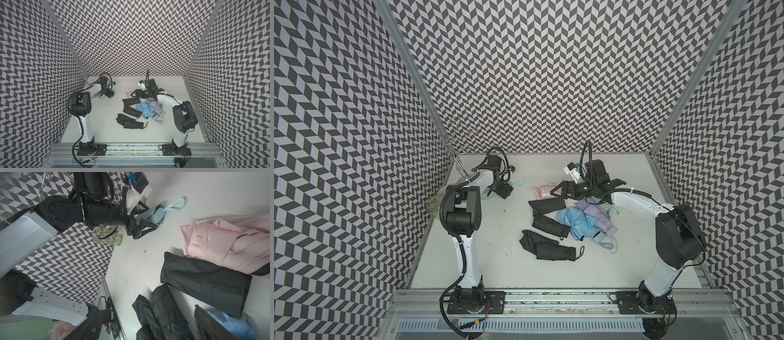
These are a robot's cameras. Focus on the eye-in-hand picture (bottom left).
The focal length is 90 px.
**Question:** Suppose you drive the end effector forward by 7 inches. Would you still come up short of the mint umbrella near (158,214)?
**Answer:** yes

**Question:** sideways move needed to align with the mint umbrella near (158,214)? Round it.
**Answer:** right by 6 centimeters

